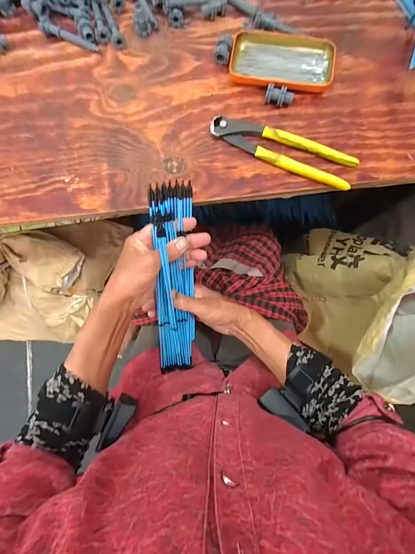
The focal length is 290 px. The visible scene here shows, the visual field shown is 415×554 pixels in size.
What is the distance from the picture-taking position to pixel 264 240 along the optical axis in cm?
62.2

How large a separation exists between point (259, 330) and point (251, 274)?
181mm

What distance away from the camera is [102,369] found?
0.370 metres

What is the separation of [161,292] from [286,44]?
408 mm

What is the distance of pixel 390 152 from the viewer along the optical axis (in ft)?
1.321

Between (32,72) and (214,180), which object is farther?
(32,72)

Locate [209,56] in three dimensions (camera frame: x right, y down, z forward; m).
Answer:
(0.003, -0.336, 0.440)

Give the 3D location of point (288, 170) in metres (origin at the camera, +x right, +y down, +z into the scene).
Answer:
(0.112, -0.147, 0.399)

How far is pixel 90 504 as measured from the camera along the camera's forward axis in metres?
0.202

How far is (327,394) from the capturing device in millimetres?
357

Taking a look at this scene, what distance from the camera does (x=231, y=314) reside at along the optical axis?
17.58 inches

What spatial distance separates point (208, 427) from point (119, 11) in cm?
60.9

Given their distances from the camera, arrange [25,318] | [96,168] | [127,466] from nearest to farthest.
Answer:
[127,466], [96,168], [25,318]

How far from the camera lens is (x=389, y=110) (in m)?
0.419

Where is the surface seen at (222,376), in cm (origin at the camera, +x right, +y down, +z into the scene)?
(2.4, 15.8, 46.0)

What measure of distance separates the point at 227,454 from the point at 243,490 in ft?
0.128

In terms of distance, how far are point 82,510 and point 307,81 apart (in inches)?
21.77

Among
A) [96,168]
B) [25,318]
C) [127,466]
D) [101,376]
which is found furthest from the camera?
[25,318]

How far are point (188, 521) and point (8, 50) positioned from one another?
2.146 ft

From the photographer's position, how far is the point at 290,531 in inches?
6.80

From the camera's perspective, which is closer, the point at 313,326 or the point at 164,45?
the point at 164,45

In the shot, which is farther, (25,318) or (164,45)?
(25,318)

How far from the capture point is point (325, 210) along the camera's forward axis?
3.208 feet
